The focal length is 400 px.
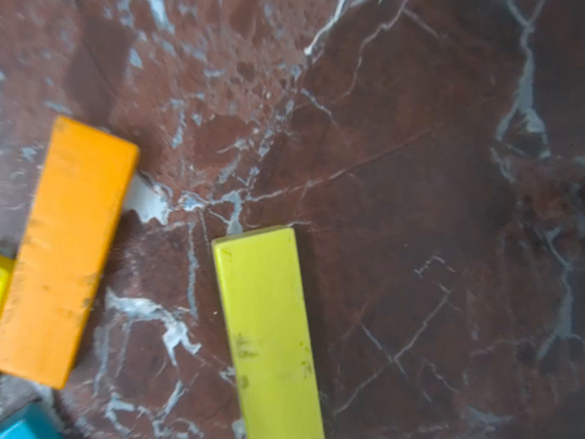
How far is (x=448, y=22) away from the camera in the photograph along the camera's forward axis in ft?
0.572

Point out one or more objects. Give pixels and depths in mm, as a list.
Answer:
- table (440, 80): 175 mm

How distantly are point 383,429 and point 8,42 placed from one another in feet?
0.671

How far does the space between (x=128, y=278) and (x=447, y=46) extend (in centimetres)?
14.5

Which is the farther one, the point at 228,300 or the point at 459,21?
the point at 459,21

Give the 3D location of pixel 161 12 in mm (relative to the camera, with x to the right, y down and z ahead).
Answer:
(-48, -69, 143)

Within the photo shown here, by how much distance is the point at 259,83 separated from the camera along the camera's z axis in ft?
0.510

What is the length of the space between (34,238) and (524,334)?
199mm

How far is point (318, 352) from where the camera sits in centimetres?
17.0

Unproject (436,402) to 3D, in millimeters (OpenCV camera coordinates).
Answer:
(58, 73, 187)

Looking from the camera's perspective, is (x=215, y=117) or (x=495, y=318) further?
(x=495, y=318)

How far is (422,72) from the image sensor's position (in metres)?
0.173

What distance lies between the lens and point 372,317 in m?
0.176

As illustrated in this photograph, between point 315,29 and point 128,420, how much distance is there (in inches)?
6.21

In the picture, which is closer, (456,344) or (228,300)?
(228,300)

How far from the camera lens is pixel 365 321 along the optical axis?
0.175m

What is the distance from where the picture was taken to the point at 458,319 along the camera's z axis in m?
0.186

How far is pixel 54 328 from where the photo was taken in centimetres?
12.7
